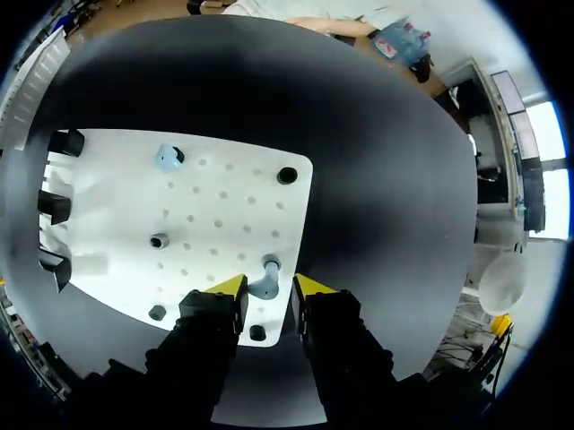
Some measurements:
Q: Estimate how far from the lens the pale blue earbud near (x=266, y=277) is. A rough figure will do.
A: Estimated at 10cm.
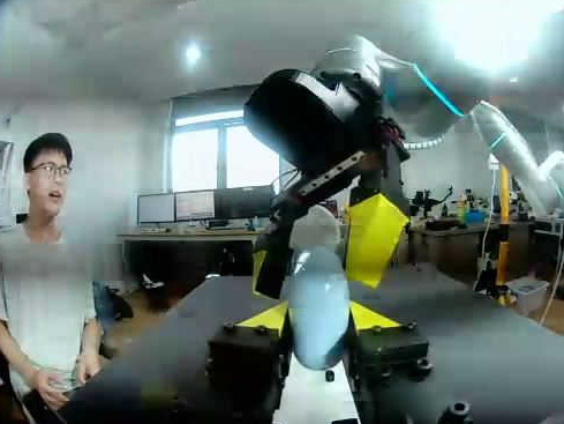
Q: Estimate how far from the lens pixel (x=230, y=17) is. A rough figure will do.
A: Estimated at 162cm.
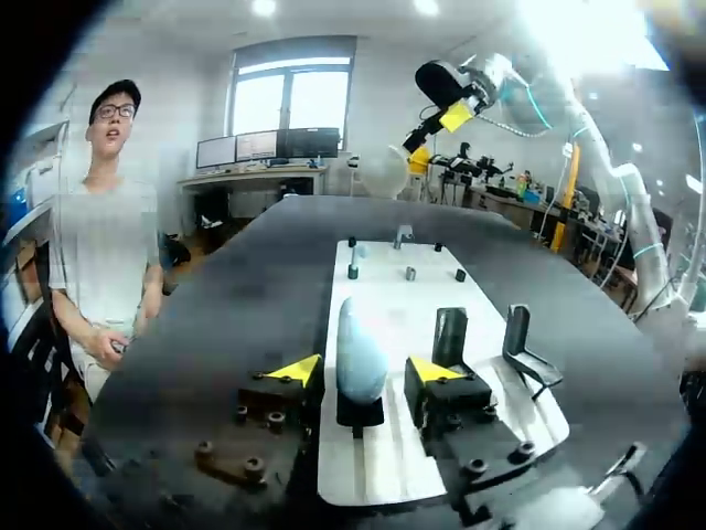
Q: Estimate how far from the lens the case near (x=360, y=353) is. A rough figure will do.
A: Estimated at 9cm.
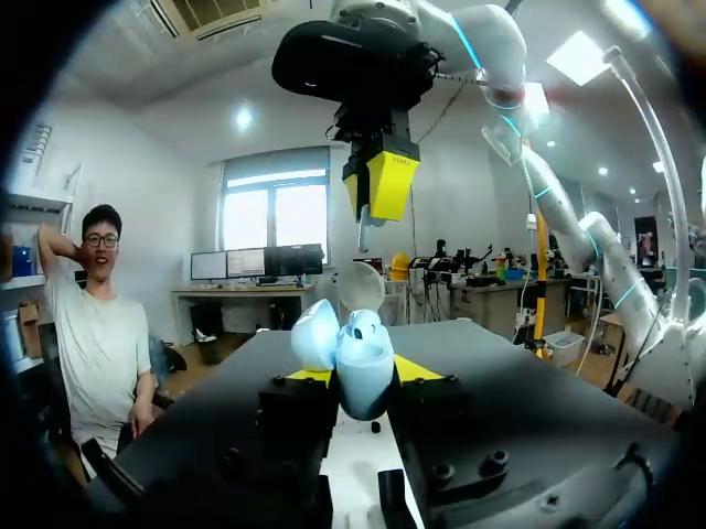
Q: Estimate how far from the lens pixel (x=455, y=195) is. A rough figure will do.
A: Estimated at 280cm.
